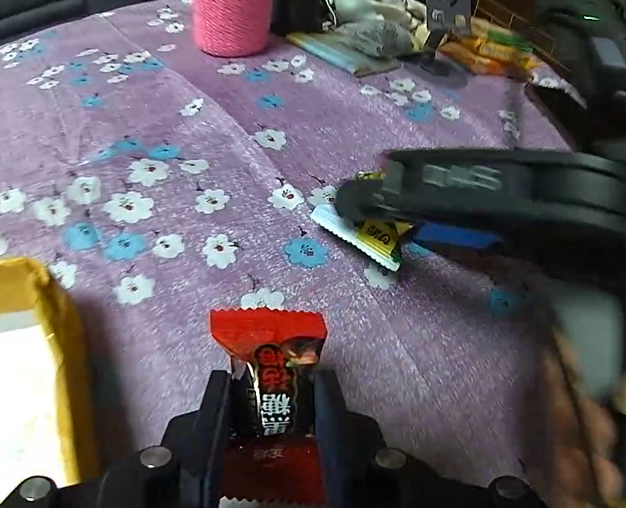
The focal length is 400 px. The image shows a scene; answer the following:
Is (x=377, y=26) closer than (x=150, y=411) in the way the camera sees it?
No

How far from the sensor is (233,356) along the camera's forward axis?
11.5 centimetres

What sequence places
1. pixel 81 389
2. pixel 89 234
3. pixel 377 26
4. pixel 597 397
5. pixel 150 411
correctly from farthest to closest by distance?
pixel 377 26
pixel 89 234
pixel 150 411
pixel 81 389
pixel 597 397

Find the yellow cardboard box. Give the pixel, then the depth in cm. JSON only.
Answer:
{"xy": [50, 302], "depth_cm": 13.2}

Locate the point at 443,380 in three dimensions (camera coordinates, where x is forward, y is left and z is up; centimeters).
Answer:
(18.0, -6.4, -5.9)

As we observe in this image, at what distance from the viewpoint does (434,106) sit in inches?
13.28

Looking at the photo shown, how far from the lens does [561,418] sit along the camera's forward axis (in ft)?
0.565

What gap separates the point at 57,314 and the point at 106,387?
0.043 metres

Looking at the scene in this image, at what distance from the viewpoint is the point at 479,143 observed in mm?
307

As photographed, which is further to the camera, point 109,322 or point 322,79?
point 322,79

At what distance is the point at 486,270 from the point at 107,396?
0.215 m

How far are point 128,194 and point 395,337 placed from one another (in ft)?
0.546

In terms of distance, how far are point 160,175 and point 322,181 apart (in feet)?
0.326

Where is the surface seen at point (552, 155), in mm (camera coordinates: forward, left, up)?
(93, -65, 28)

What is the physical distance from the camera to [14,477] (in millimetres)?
114

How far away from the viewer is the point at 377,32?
0.358m

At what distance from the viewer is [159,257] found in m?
0.199

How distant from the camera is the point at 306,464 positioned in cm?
9.8
